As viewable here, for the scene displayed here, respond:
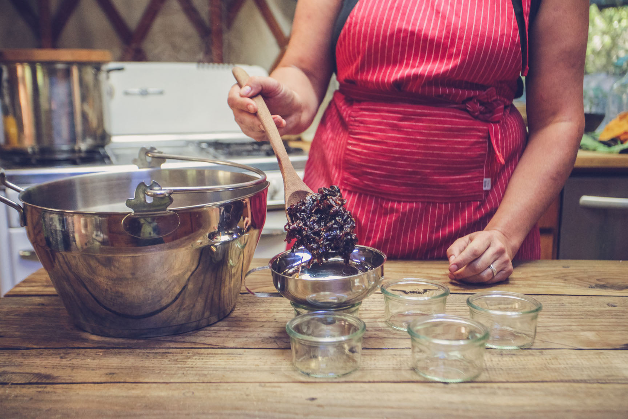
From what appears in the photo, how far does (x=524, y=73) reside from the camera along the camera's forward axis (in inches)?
33.0

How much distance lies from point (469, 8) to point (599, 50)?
4.49 ft

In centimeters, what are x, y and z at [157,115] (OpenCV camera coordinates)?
(-56, -34, 189)

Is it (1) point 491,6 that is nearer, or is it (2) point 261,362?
(2) point 261,362

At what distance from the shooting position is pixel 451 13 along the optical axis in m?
0.82

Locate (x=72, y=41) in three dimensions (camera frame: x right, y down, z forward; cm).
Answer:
(-97, -67, 210)

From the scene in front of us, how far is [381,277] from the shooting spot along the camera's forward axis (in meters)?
0.57

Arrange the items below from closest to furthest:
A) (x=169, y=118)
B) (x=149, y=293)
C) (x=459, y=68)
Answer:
(x=149, y=293), (x=459, y=68), (x=169, y=118)

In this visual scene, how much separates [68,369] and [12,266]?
1.11 m

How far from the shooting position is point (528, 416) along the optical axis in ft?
1.36

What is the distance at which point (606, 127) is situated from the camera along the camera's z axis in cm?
166

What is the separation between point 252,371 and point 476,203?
1.75ft

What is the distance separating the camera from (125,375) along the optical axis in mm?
489

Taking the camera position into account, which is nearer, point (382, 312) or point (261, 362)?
point (261, 362)

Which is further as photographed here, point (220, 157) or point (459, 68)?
point (220, 157)

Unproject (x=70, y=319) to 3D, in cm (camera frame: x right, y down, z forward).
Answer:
(-28, 13, 61)

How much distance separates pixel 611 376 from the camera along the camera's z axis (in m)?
0.48

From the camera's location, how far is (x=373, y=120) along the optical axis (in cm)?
88

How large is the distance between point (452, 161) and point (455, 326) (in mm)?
402

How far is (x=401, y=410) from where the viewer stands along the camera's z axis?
0.42 meters

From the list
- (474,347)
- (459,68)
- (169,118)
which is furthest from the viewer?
(169,118)

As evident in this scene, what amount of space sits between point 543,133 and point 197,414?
69 cm

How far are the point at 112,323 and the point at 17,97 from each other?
1.23 metres
